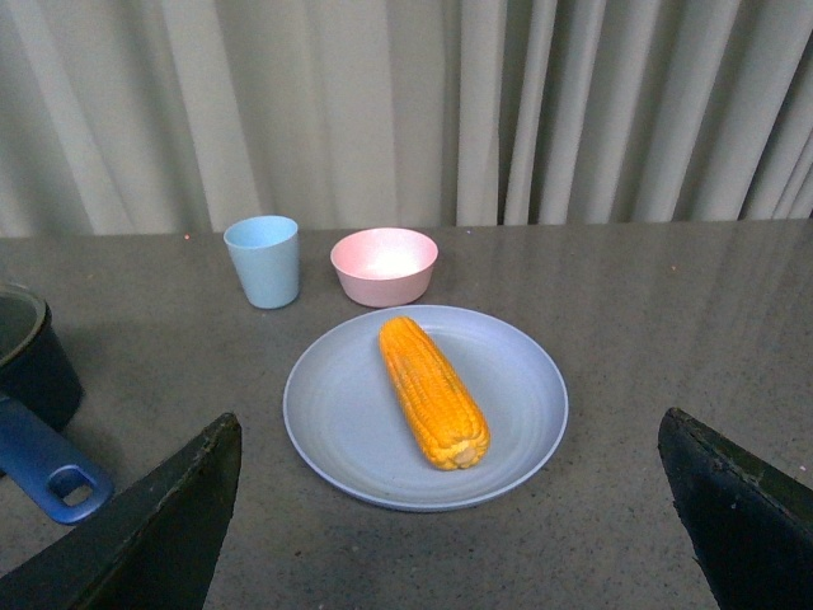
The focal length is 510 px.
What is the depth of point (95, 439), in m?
0.399
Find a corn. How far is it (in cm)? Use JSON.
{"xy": [447, 422], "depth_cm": 34.8}
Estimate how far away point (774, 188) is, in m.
0.682
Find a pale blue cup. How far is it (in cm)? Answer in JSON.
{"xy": [275, 250], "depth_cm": 50.6}
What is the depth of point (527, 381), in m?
0.426
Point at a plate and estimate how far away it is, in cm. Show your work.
Position in the image: (346, 425)
Endpoints: (283, 408), (567, 408)
Size in pixels = 567 - 283 = 284 px
Real size ≈ 21.5 cm
Depth = focal length × real size / size in pixels = 510 × 21.5 / 284 = 38.6 cm
